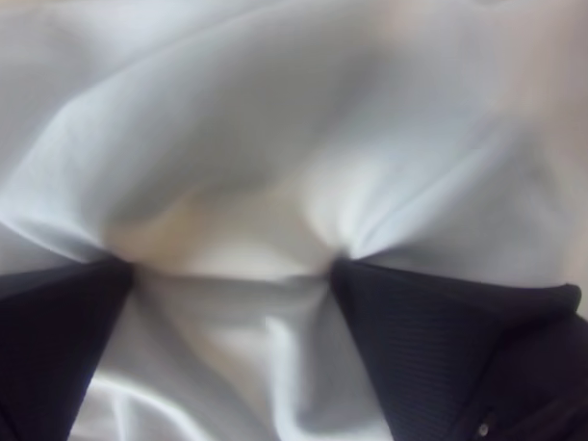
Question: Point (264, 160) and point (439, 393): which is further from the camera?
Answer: Point (264, 160)

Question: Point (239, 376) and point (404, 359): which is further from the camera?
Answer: Point (239, 376)

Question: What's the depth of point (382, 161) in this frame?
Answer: 107 mm

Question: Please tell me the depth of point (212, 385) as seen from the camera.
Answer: 98 mm

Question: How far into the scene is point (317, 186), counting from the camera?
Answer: 107 mm

